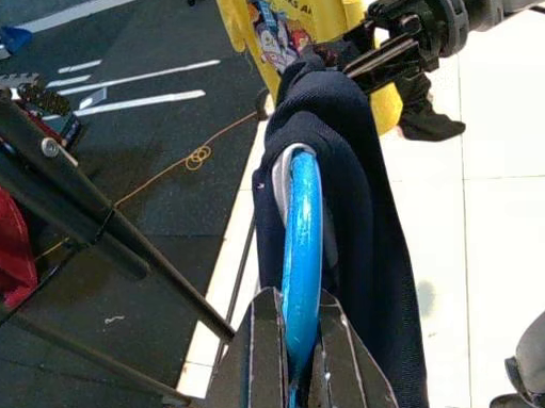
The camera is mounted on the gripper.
does the spot at [268, 359] exceed 2.3 inches in distance from the camera
Reply YES or NO.
=> YES
does the spot at [477, 233] exceed 94 inches in distance from the camera
Reply YES or NO.
=> NO
does the spot at [320, 361] exceed 1.5 inches in distance from the camera
Reply YES or NO.
=> YES
does the spot at [314, 193] exceed 7 inches in distance from the camera
Reply YES or NO.
=> NO
does the spot at [333, 392] exceed 6.4 inches in distance from the camera
Reply YES or NO.
=> NO
does the spot at [495, 299] exceed 80 inches in distance from the camera
Reply YES or NO.
=> NO
